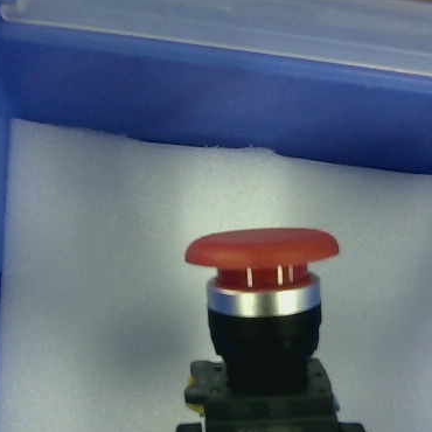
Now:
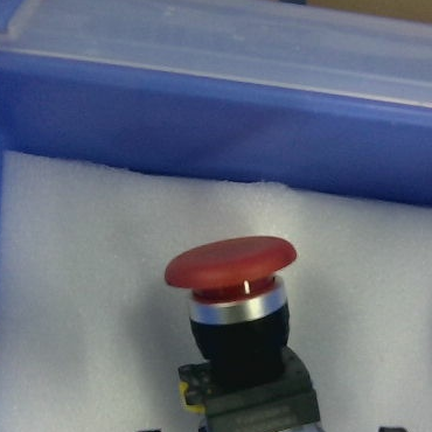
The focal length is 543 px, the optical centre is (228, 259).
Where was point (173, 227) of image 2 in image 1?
[168, 190]
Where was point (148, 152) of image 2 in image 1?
[145, 119]
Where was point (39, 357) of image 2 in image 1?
[44, 313]
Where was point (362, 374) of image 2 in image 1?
[346, 328]
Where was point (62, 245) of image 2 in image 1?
[65, 208]
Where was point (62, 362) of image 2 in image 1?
[66, 318]
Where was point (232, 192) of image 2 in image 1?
[224, 157]
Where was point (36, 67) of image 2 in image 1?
[42, 35]
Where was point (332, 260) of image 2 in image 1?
[317, 222]
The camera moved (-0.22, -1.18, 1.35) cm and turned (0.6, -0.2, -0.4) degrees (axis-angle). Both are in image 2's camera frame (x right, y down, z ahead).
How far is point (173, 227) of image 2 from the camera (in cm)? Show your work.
Match in image 1: (168, 190)
Lens distortion: small
Corrected for the turn = (168, 190) rotated by (-0.6, 0.2, 0.4) degrees = (170, 195)
Shift in y = 195 − 227 = -32 px
Pixels from centre = 195 − 259 = -64 px
Depth = (focal length × move down − pixels from centre × move ahead) ÷ shift = (543 × (-1.18) − (-64) × 1.35) ÷ (-32) = (-640.74 − (-86.4)) ÷ (-32) = -554.34 ÷ (-32) = 17.3 cm
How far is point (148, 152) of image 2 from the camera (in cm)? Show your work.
Match in image 1: (145, 119)
Lens distortion: small
Corrected for the turn = (145, 119) rotated by (-0.6, 0.2, 0.4) degrees = (148, 125)
Shift in y = 125 − 152 = -27 px
Pixels from centre = 125 − 259 = -134 px
Depth = (focal length × move down − pixels from centre × move ahead) ÷ shift = (543 × (-1.18) − (-134) × 1.35) ÷ (-27) = (-640.74 − (-180.9)) ÷ (-27) = -459.84 ÷ (-27) = 17.0 cm
